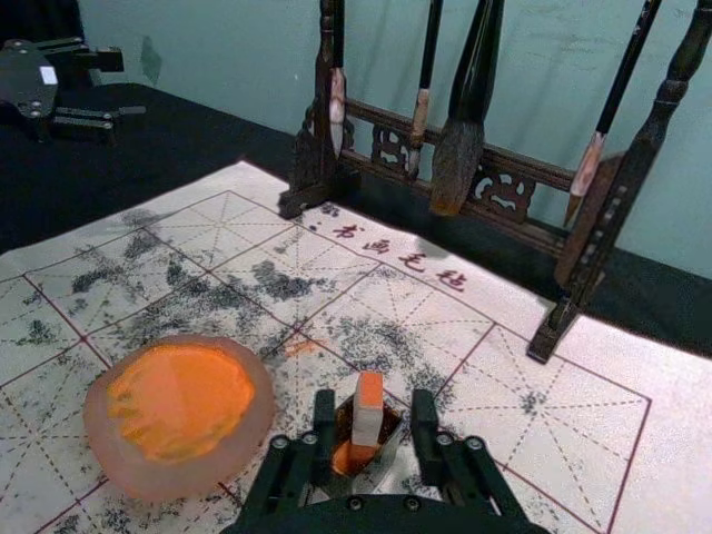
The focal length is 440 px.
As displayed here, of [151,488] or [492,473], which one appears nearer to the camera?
[492,473]

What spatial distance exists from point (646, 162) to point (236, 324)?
268 mm

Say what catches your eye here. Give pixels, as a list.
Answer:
- orange-ended block (367, 412)

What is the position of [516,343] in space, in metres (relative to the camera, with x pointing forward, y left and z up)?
(0.294, -0.110, -0.051)

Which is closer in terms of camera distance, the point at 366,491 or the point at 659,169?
the point at 366,491

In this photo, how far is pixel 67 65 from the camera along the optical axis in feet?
1.113

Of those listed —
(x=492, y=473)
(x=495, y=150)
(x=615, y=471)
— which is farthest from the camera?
(x=495, y=150)

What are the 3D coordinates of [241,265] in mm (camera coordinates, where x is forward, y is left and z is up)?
(356, 90, 2)

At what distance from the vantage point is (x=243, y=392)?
0.778 feet

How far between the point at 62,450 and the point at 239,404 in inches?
3.72

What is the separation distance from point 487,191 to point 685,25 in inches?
7.01

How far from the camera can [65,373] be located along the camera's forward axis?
266mm

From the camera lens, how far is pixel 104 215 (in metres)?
0.410

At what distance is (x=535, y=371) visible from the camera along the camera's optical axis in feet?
0.909

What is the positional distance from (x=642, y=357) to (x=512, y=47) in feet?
0.891

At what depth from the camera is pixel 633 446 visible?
235mm

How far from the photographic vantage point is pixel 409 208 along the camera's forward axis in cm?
43.4

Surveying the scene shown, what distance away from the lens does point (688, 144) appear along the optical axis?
1.085 feet
